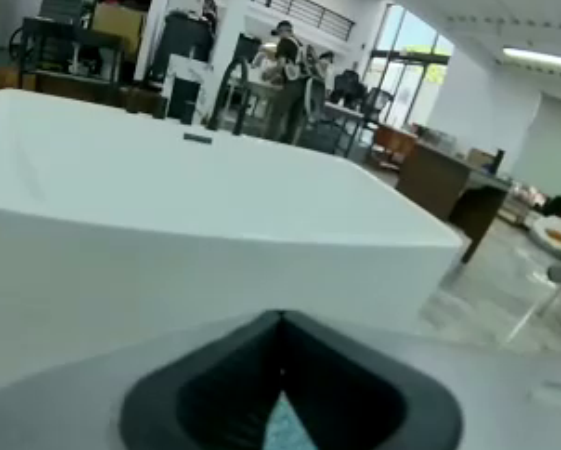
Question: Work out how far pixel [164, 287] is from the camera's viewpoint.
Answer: Approximately 46.4 centimeters

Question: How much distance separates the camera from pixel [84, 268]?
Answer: Approximately 38.9 centimeters

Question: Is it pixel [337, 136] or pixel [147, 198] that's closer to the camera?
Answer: Pixel [147, 198]

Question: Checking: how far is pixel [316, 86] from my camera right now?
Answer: Approximately 260.7 centimeters

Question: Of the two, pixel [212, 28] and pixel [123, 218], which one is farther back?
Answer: Pixel [212, 28]

